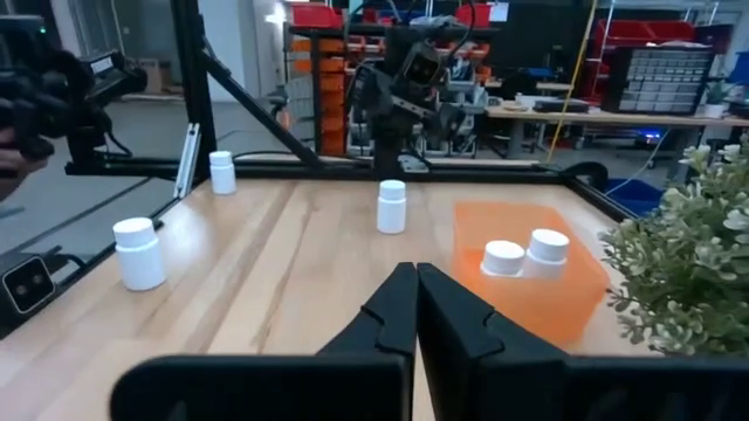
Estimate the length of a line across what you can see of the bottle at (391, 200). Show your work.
Real size ~ 7.4 cm
Endpoints: (391, 180), (391, 233)
Size in the image = 233 - 180 = 53 px
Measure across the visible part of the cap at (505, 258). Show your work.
Real size ~ 3.5 cm
Endpoints: (483, 258), (523, 258)
Size in the image = 523 - 483 = 40 px
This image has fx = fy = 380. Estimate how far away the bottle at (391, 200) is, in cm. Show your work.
Depth = focal length * real size / size in the image = 380 * 7.4 / 53 = 53.1 cm
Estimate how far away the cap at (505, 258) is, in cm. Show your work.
Depth = focal length * real size / size in the image = 380 * 3.5 / 40 = 33.2 cm
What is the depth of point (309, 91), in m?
2.588
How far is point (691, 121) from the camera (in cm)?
210.0
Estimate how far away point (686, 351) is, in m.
0.179
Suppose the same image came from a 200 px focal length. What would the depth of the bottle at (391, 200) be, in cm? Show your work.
Depth = focal length * real size / size in the image = 200 * 7.4 / 53 = 27.9 cm
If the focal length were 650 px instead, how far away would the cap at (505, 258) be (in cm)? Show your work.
Depth = focal length * real size / size in the image = 650 * 3.5 / 40 = 56.9 cm
